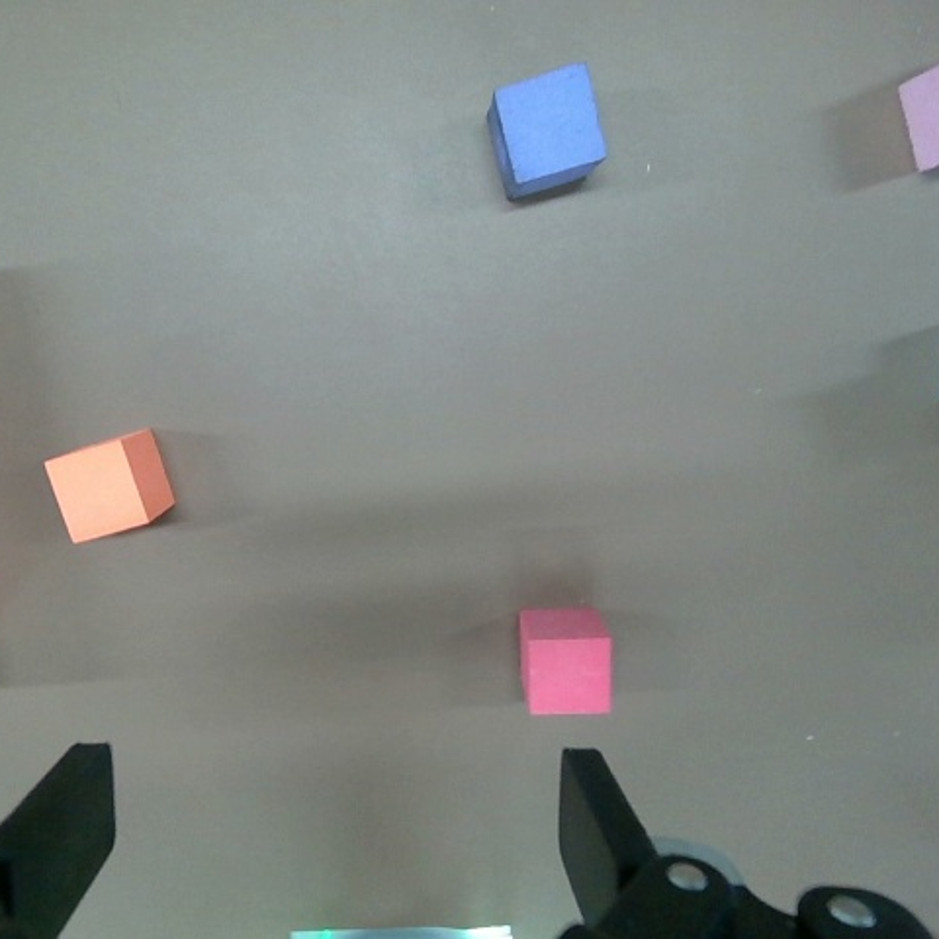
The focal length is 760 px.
What planar move lines the claw up with the block at (544, 116), no forward motion? (in cm) Positive means right and up. [10.7, 25.9]
How far from the tips of my gripper is the pink cube at (566, 644)? (in cm) 39.7
How far is the block at (544, 116) in front of your fingers, counting only the gripper's forward direction? (in cm) 32.8
